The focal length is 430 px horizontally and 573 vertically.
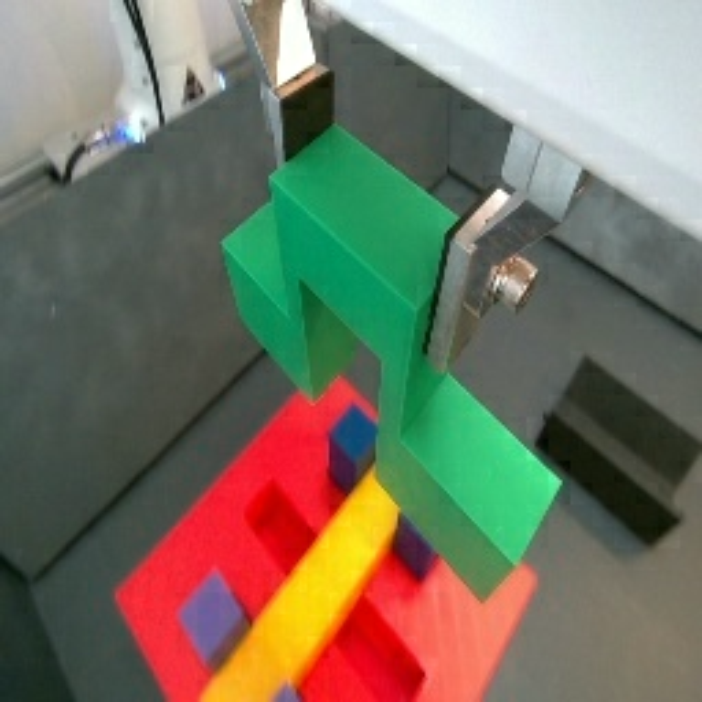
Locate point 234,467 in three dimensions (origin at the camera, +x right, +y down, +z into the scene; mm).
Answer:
(-94, 74, 373)

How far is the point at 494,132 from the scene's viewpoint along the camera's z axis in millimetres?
622

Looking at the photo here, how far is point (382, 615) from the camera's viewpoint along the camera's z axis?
31.7cm

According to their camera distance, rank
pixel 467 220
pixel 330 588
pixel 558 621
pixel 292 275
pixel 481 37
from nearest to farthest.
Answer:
pixel 481 37 < pixel 467 220 < pixel 292 275 < pixel 330 588 < pixel 558 621

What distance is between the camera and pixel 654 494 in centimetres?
36.4

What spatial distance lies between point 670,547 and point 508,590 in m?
0.188

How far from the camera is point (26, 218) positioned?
0.370 metres

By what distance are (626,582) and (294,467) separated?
0.304 metres

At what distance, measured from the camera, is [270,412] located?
1.520 ft

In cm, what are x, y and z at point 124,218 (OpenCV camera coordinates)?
(-21.1, -9.9, 41.4)

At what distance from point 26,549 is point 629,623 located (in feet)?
1.718

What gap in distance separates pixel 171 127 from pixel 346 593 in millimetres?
372

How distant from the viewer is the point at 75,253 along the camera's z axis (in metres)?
0.392

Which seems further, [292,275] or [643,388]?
[643,388]

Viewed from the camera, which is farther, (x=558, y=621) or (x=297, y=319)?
(x=558, y=621)

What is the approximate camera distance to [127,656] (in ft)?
1.156

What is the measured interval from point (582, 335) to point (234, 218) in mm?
419

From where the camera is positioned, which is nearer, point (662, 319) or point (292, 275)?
point (292, 275)

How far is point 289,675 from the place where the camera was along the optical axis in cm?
27.4

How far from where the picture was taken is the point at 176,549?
340 mm

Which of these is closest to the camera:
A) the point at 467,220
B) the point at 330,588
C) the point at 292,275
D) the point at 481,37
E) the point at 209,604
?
the point at 481,37

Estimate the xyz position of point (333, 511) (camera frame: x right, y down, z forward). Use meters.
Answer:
(-0.008, 0.097, 0.354)

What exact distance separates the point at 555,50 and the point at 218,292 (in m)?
0.436
